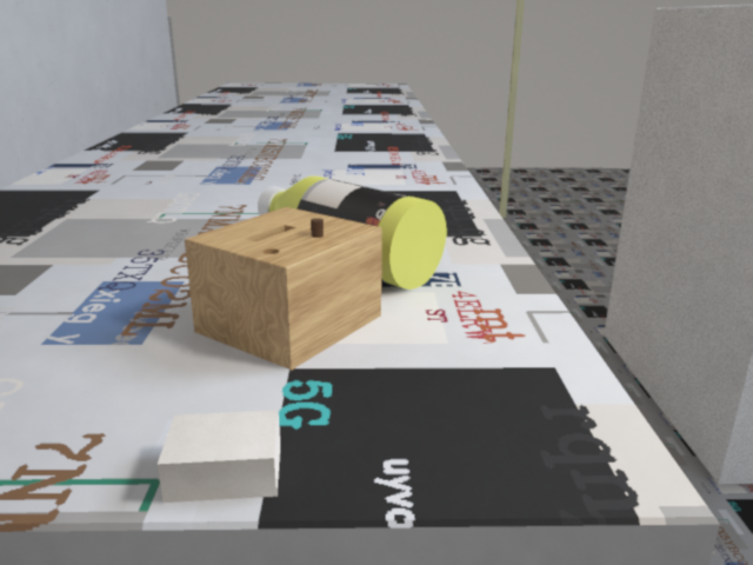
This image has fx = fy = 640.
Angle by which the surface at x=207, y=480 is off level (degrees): 90
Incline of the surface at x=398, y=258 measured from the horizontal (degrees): 90
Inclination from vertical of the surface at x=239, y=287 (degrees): 0
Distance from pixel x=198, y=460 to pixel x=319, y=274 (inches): 5
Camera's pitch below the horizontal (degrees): 22
